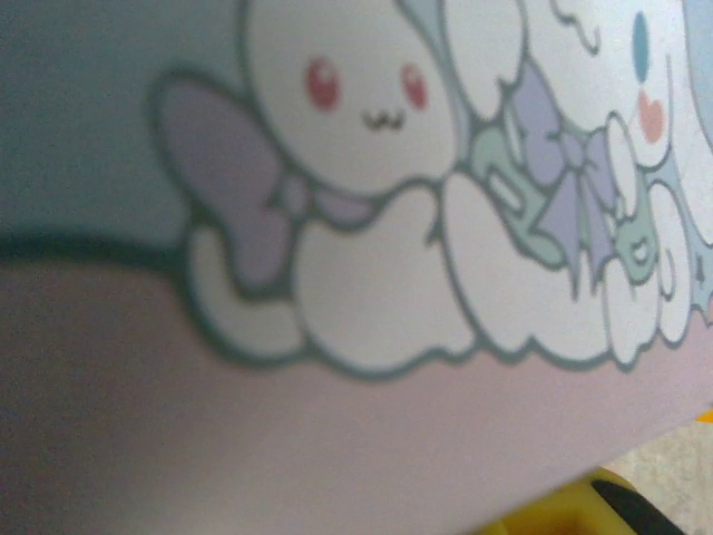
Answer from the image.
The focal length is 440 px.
**Say the depth of pixel column 687, row 476. [cm] Use a full sentence.**
In this image, the depth of pixel column 687, row 476 is roughly 35.4 cm.

**In this image, which is closer: pixel column 672, row 505 or pixel column 345, row 426? Use a full sentence.**
Checking pixel column 672, row 505 against pixel column 345, row 426, the one with less depth is pixel column 345, row 426.

**Not the pixel distance, the real one: how far is pixel column 687, row 476 from pixel column 692, row 477 (cm)? Use a full sentence.**
The real-world distance between pixel column 687, row 476 and pixel column 692, row 477 is approximately 1.7 cm.

**Quick check: how far is pixel column 345, row 426 from pixel column 672, row 505 (cm)? Use a full sentence.**
The vector from pixel column 345, row 426 to pixel column 672, row 505 has a length of 39.5 cm.

**Tell me if pixel column 692, row 477 is beyond 60 cm from the camera. True or false?**
false

